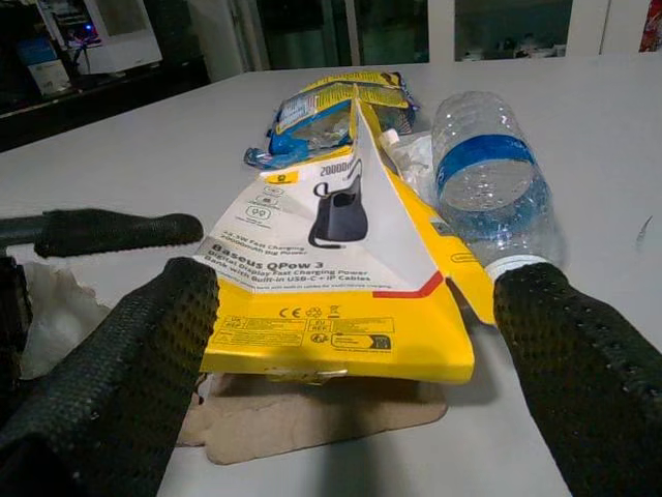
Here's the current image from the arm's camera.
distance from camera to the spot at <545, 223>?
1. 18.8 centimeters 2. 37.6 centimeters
1.
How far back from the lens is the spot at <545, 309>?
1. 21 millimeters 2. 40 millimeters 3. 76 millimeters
3.
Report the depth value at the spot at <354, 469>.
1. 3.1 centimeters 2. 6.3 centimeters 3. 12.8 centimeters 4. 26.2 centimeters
3.
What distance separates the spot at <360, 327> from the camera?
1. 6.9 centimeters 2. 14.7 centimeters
2.
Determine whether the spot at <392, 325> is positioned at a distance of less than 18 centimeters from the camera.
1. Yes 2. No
1.
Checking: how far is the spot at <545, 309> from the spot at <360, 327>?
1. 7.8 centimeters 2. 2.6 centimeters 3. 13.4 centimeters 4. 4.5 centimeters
1.
